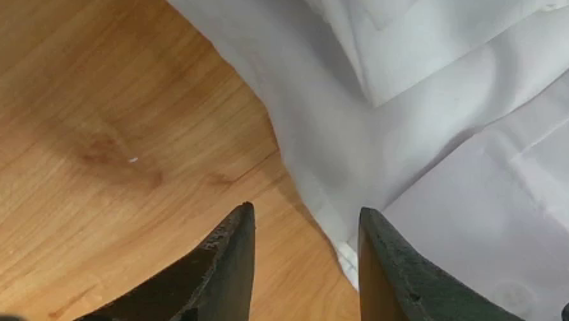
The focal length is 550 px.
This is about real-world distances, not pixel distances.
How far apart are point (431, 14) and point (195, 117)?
69 mm

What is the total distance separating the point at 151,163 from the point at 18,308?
0.072 m

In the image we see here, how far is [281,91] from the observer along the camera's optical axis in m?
0.150

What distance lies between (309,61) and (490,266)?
0.097m

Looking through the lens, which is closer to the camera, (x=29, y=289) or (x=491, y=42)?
(x=491, y=42)

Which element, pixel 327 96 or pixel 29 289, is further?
pixel 29 289

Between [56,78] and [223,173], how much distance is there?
0.054 meters

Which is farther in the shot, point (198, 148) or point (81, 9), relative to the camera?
point (198, 148)

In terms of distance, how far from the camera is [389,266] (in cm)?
9.8

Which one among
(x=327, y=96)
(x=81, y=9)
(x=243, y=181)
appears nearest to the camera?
(x=81, y=9)

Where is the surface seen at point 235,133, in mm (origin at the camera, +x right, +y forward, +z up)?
(-14, 161, 8)

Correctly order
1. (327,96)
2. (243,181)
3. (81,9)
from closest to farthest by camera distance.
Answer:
(81,9) < (327,96) < (243,181)

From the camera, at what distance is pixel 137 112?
0.149 meters

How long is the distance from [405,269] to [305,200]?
83 mm

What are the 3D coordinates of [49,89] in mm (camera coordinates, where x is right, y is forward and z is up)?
(-59, 140, 18)

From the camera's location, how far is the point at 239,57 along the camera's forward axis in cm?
14.4

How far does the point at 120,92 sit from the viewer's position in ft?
0.474

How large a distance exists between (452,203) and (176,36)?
0.340 ft

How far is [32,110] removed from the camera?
0.467ft

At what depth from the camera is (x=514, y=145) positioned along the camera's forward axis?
0.178 meters

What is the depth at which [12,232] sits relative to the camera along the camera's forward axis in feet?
0.540

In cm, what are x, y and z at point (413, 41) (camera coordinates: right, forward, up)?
(3.3, 14.0, 3.1)

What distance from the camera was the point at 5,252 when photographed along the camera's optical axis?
0.553 ft
